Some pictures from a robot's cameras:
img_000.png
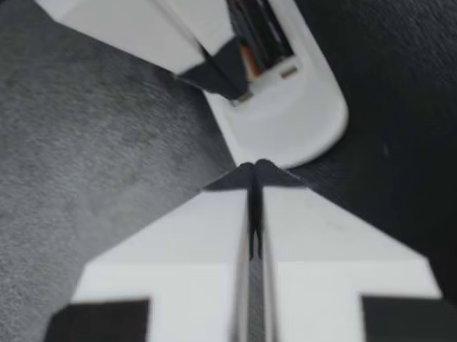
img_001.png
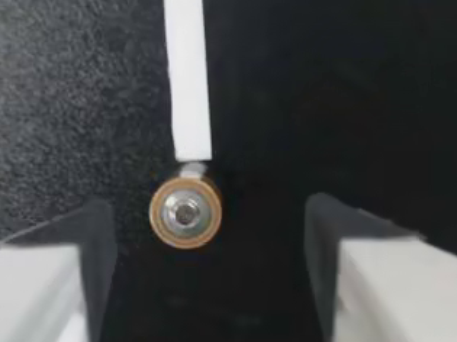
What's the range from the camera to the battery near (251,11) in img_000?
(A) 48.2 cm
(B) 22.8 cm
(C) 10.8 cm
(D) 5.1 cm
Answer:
B
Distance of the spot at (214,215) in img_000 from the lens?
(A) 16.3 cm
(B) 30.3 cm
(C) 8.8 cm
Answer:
C
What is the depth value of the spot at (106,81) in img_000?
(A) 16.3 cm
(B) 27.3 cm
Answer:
B
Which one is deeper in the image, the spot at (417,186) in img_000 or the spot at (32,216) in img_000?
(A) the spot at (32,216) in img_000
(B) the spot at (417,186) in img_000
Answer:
A
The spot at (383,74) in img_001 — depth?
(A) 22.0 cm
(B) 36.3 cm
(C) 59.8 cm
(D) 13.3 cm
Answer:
A
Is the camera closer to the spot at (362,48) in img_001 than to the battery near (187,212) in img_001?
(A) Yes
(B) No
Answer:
B
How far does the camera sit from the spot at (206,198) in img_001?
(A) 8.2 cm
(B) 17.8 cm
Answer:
B
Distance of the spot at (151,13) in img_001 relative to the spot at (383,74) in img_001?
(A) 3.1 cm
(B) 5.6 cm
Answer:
B
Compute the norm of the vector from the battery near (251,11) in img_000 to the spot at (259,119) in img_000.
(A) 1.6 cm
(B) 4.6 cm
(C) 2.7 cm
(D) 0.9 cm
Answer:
B
